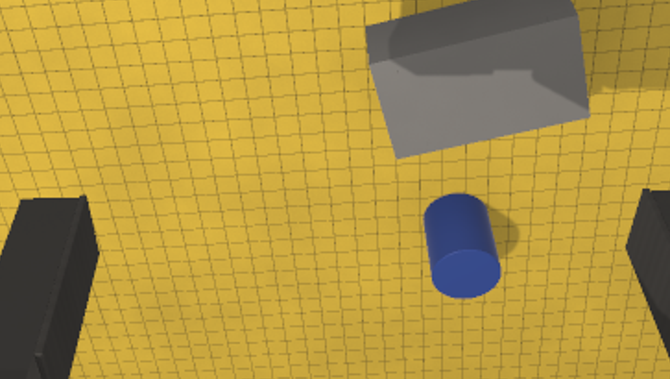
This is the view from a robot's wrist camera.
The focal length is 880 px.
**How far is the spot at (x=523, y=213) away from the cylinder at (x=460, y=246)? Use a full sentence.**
The spot at (x=523, y=213) and the cylinder at (x=460, y=246) are 55 millimetres apart.

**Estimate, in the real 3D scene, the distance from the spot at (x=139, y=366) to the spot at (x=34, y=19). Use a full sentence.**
In the real scene, the spot at (x=139, y=366) and the spot at (x=34, y=19) are separated by 229 millimetres, point to point.

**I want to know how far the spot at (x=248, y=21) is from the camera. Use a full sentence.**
Relative to the camera, the spot at (x=248, y=21) sits at a depth of 372 millimetres.

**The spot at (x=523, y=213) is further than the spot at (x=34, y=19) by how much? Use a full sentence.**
The spot at (x=523, y=213) is farther from the camera than the spot at (x=34, y=19) by 76 millimetres.

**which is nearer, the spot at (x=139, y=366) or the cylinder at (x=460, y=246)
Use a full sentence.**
Out of the spot at (x=139, y=366) and the cylinder at (x=460, y=246), closest to the camera is the cylinder at (x=460, y=246).

